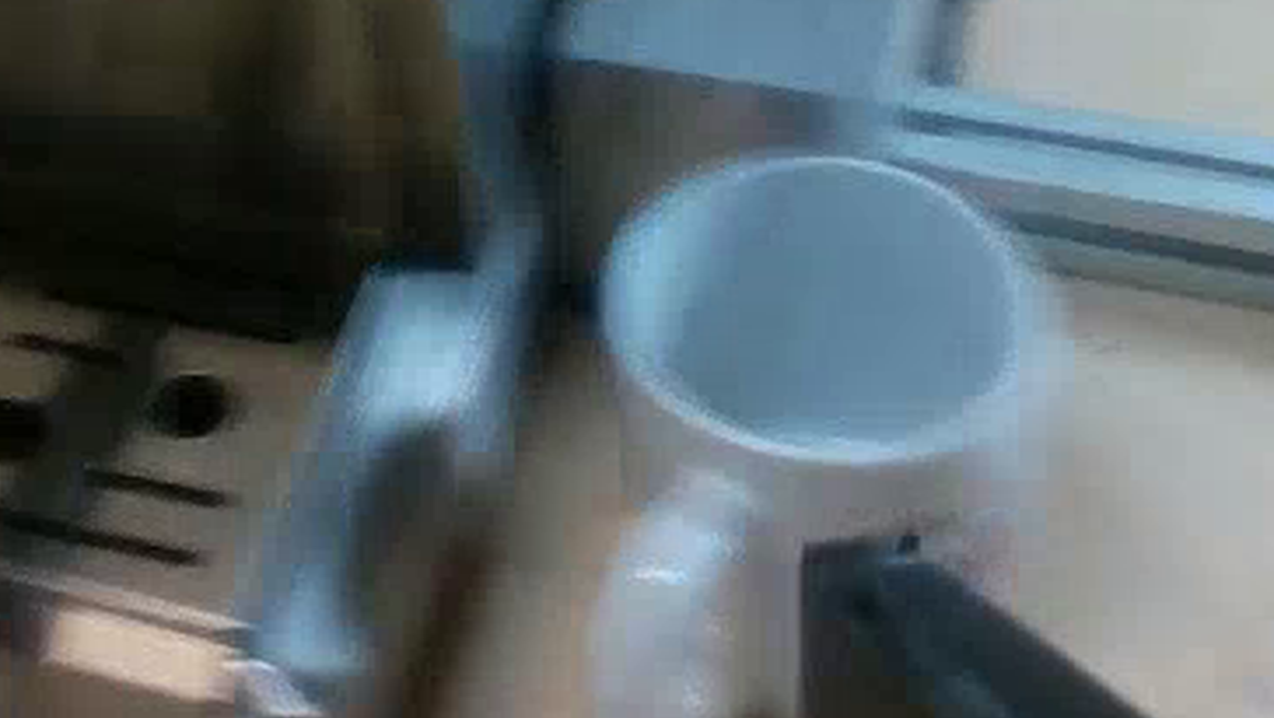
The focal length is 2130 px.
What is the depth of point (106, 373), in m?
0.479
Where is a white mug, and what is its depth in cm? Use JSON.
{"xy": [799, 404], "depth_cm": 48.5}
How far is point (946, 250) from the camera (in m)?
0.436
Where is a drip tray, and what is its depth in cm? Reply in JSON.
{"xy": [12, 439], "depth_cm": 47.8}
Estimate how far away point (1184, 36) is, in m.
0.588
